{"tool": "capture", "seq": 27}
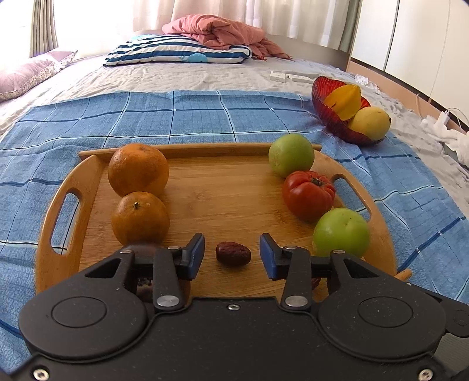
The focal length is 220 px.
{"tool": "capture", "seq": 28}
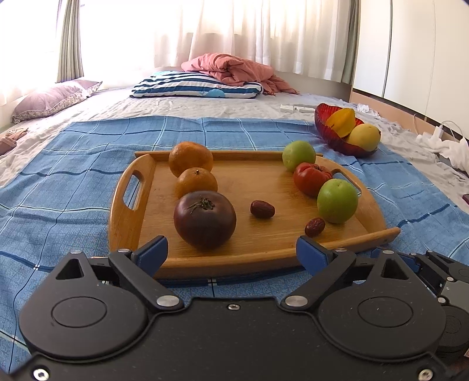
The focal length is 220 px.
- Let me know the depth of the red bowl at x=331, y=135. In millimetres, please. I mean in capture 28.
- 513 mm
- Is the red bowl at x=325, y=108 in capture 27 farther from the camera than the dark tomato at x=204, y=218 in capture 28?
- yes
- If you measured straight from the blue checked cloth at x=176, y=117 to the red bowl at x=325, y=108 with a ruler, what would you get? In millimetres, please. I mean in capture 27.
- 302 mm
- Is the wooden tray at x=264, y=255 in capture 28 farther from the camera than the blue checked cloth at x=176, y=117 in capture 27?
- no
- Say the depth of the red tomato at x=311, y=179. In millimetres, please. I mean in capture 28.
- 304 mm
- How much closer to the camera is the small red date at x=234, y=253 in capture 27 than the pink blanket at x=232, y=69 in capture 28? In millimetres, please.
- 837 mm
